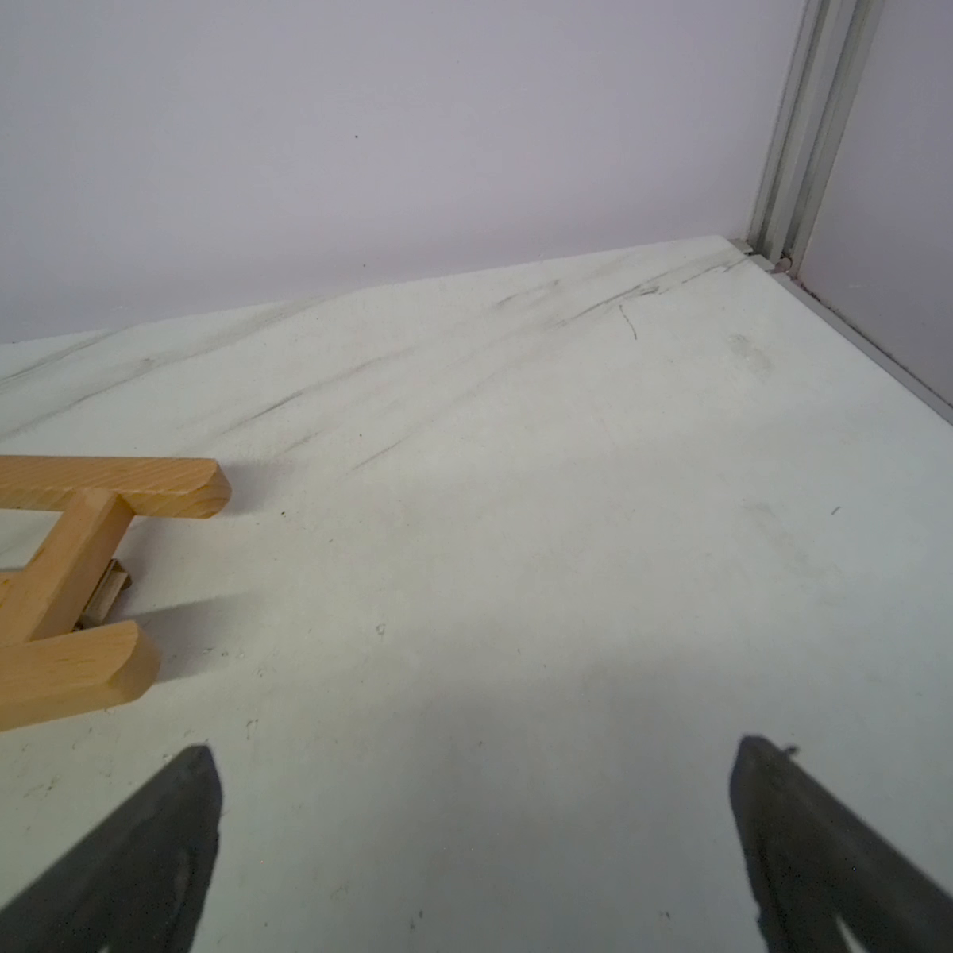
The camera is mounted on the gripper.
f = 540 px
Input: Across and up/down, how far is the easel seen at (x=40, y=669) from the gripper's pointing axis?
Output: 0.122 m left / 0.029 m down.
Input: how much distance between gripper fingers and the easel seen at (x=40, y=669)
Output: 0.135 m.
